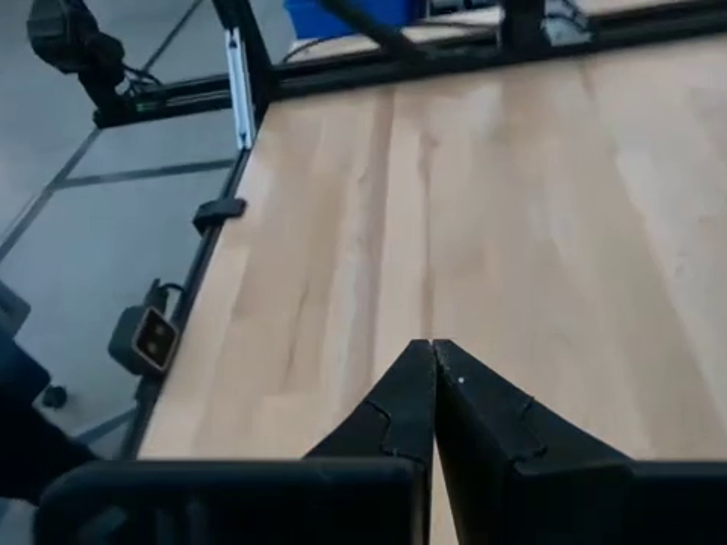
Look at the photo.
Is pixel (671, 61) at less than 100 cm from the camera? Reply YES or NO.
YES
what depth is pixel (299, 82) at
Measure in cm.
71.0 cm
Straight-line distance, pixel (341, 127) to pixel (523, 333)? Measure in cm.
37.7 cm
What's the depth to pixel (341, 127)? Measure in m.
0.635 m
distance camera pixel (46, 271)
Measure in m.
1.941 m
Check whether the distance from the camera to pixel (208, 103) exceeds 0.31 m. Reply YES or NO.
YES
